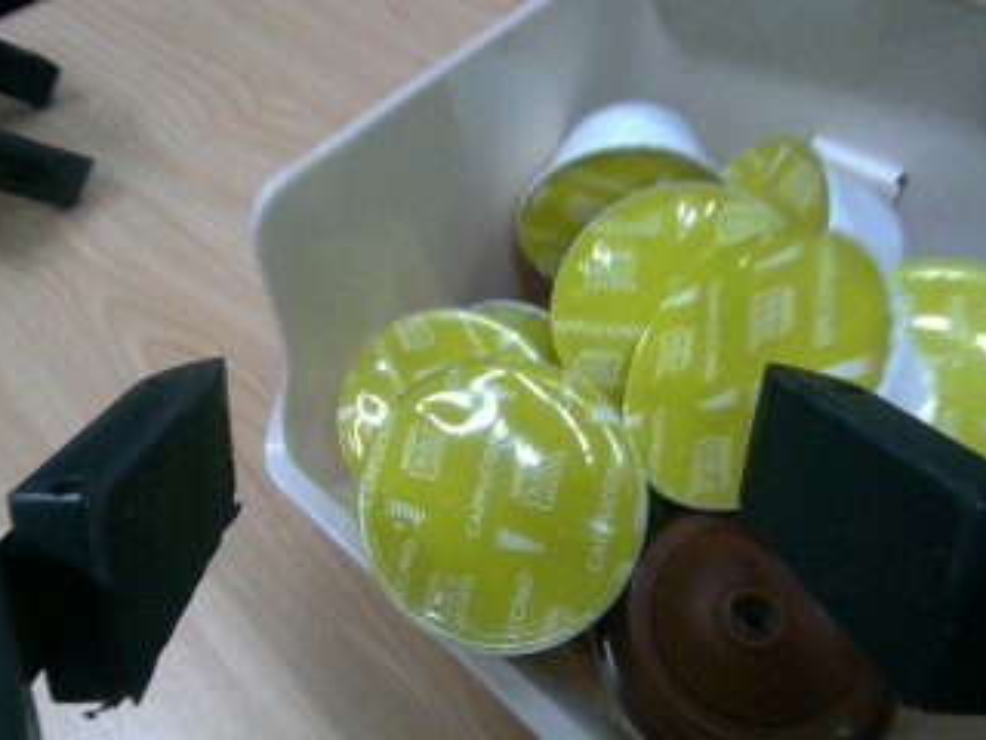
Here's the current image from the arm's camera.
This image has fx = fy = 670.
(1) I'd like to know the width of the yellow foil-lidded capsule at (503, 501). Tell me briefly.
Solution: It's about 0.053 metres across.
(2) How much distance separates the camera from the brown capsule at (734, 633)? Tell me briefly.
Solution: 0.102 metres from the camera.
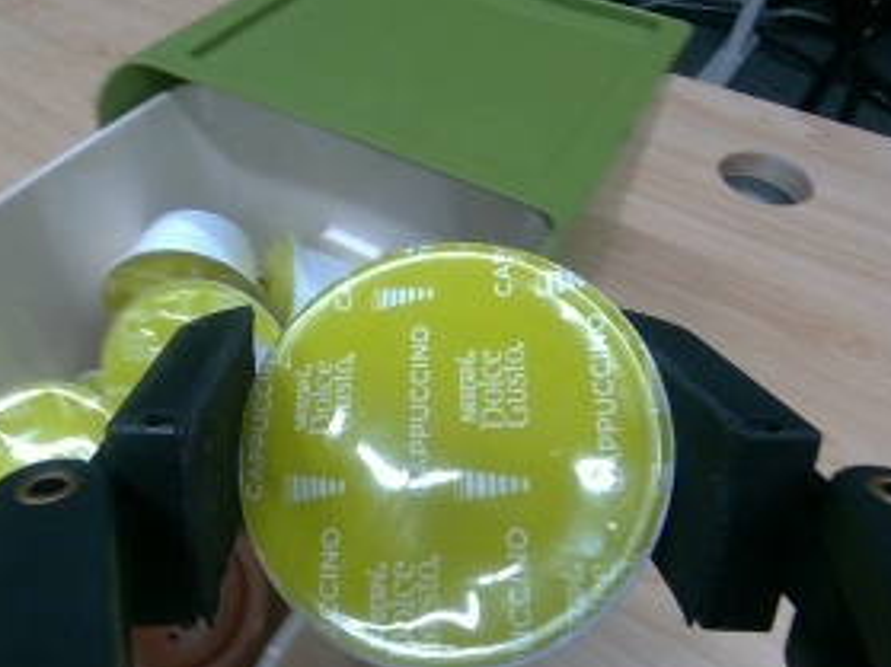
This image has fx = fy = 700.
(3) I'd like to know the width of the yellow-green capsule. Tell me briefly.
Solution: It's about 0.051 metres across.
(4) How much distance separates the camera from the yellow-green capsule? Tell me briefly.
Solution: 0.080 metres from the camera.
